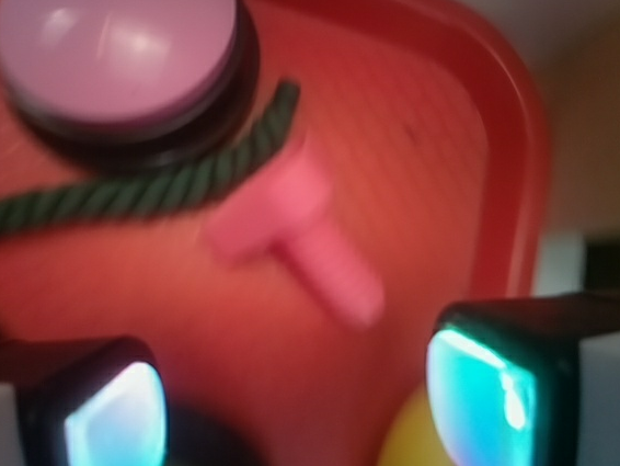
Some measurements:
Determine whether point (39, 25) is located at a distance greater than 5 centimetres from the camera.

yes

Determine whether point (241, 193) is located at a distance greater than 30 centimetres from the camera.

no

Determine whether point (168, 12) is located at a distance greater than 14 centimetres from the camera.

no

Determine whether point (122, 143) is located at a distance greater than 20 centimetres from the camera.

no

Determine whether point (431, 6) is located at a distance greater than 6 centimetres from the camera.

yes

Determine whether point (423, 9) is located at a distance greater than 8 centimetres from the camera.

yes

